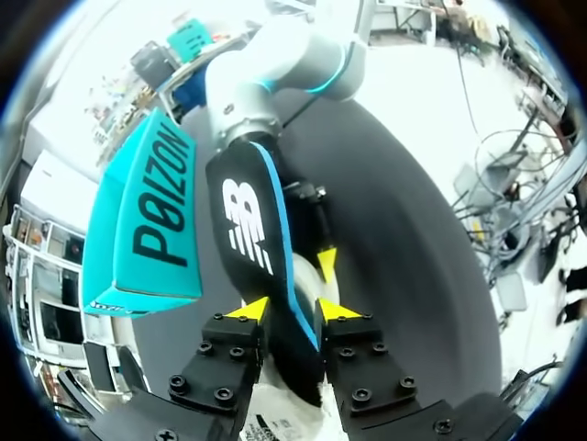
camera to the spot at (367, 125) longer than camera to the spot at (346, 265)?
yep
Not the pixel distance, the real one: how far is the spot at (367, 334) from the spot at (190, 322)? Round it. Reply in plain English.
The distance is about 31 centimeters.
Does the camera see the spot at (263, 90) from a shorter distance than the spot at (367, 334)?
nope
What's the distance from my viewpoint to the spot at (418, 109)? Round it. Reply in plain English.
It's 113 centimeters away.
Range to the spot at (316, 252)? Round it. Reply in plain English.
The depth is 20 centimeters.
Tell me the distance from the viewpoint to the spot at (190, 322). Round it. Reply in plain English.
The spot at (190, 322) sits about 27 centimeters away.
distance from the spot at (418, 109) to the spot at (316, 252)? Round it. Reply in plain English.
Around 167 centimeters, point to point.
